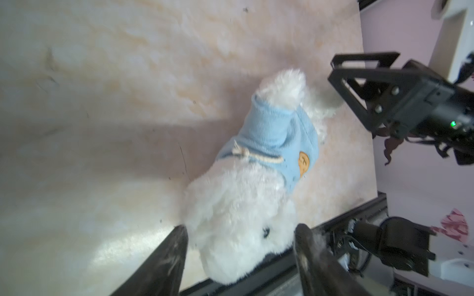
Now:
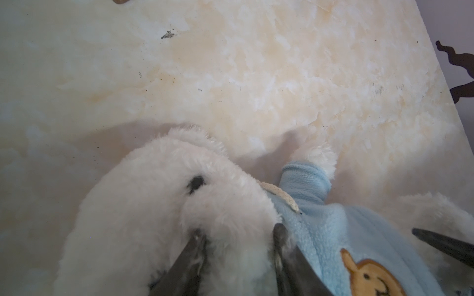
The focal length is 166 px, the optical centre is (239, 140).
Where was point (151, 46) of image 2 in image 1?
[238, 10]
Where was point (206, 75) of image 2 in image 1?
[258, 38]
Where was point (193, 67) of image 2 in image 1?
[253, 31]
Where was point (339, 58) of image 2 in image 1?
[321, 69]
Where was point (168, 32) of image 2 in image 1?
[245, 8]
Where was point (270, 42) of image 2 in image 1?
[290, 40]
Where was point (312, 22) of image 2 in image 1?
[313, 43]
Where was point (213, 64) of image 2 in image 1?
[263, 35]
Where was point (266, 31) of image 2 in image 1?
[290, 34]
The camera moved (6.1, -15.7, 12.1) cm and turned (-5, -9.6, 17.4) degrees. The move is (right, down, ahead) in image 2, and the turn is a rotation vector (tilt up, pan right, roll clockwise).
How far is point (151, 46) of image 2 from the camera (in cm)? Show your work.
Match in image 1: (238, 10)
Lens distortion: small, but non-square pixels can throw off triangulation
Estimated depth ≈ 15.8 cm
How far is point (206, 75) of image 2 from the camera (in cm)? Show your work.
Match in image 1: (258, 38)
Lens distortion: small, but non-square pixels can throw off triangulation
Estimated depth ≈ 17.4 cm
